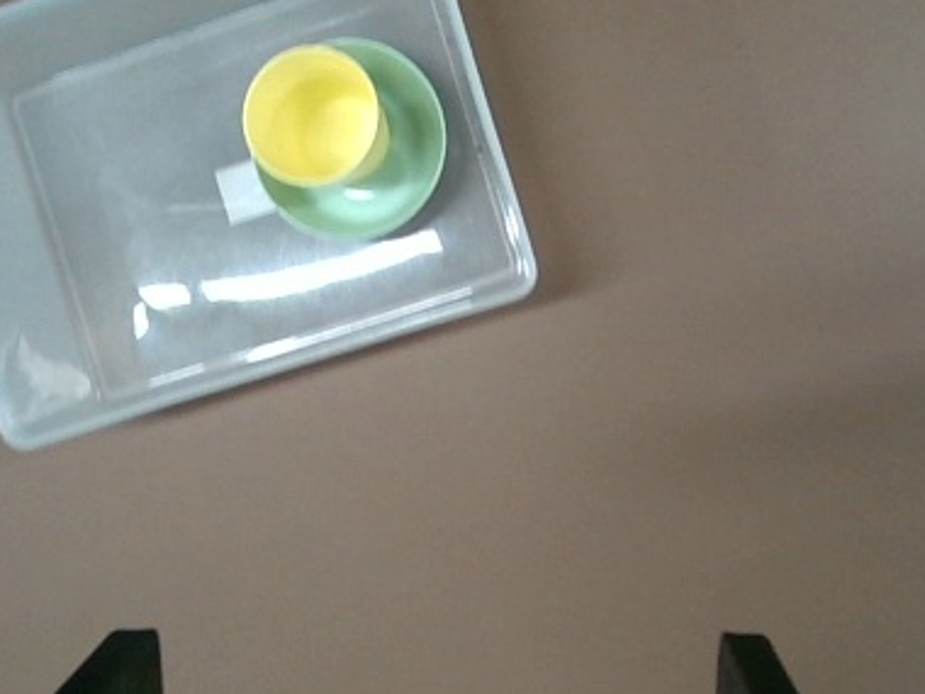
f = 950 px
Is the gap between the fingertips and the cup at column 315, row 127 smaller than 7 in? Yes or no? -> no
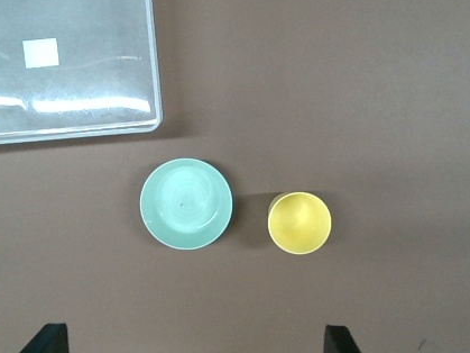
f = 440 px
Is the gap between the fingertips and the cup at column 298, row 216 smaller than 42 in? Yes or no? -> yes
